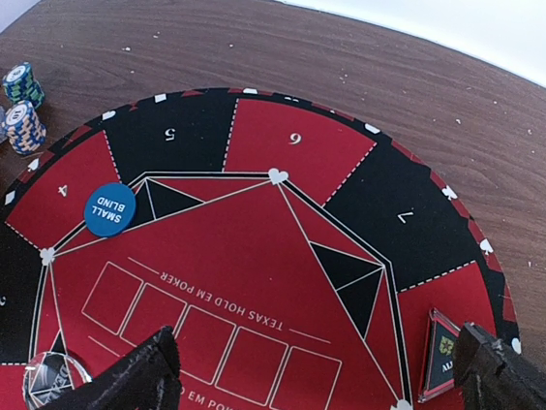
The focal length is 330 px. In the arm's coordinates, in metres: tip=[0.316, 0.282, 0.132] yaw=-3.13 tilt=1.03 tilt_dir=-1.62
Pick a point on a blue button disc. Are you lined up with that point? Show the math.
Blue button disc: at (110, 206)
Going straight down, the gripper lands at: (301, 366)
Error right in the image: about -0.157 m
Error up in the image: about 0.106 m
Image right, in the arm's axes = (cos(yaw), sin(yaw)) = (cos(-3.13), sin(-3.13)) = (-1.000, -0.012)
Image up, in the arm's axes = (-sin(yaw), cos(yaw)) = (0.012, -1.000)
Move = error right * image right + error up * image up = -0.157 * (-1.000, -0.012) + 0.106 * (0.012, -1.000) = (0.158, -0.104) m
New position = tip + move = (0.316, 0.282) + (0.158, -0.104) = (0.474, 0.178) m
Length of the move = sqrt(0.158^2 + (-0.104)^2) = 0.189 m
Lined up (within 0.02 m)? 0.189 >= 0.02, so no
